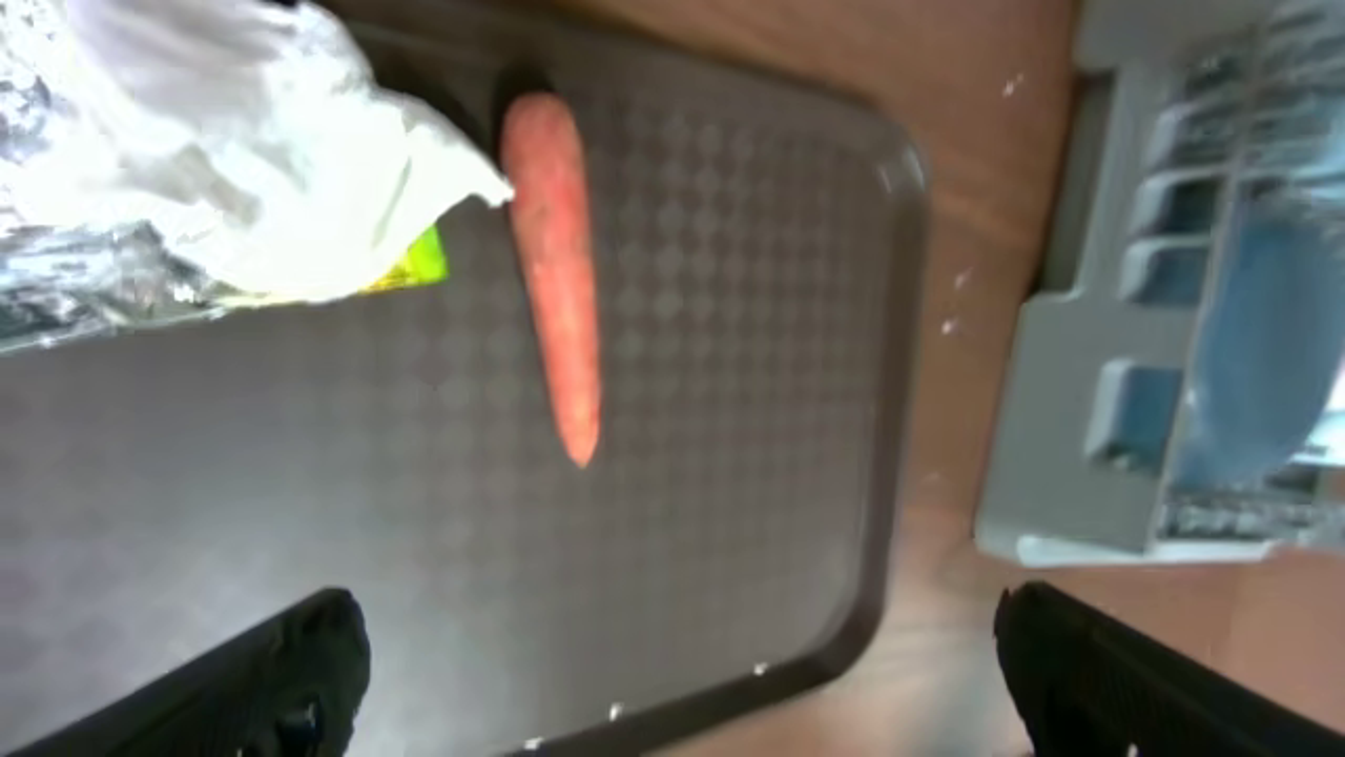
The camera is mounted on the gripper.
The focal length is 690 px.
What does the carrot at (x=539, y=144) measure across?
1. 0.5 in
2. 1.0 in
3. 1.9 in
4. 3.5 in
2. 1.0 in
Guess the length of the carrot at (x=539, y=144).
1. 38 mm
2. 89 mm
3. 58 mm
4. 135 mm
4. 135 mm
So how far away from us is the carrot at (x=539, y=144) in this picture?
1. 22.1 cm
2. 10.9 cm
1. 22.1 cm
